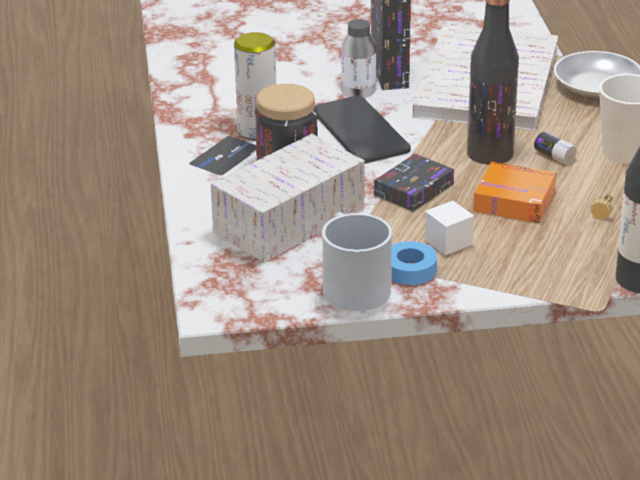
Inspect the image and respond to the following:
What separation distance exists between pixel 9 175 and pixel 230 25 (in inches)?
47.89

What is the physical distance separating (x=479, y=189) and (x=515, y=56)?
0.17 meters

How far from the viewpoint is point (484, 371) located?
3.01m

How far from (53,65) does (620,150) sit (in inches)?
83.75

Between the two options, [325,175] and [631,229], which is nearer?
[631,229]

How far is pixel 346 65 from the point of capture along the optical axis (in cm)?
229.5

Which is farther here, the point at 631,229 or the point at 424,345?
the point at 424,345

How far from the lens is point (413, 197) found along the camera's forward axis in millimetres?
2061

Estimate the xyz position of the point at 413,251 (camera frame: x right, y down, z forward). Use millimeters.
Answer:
(108, 13, 1975)

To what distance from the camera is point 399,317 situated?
6.219 feet

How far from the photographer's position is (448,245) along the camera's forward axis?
1.99 meters

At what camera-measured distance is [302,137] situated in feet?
6.87

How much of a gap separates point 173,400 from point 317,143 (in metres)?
0.99

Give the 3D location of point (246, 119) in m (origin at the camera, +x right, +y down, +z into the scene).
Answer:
(-0.095, -0.155, 2.205)

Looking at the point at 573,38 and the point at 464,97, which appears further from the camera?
the point at 573,38

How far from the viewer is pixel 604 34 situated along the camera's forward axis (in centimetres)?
410.4

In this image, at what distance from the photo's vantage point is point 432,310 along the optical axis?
1903 mm

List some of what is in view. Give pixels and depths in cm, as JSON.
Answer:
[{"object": "bottle", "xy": [358, 60], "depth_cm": 228.3}, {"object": "mug", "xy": [356, 261], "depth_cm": 186.7}]
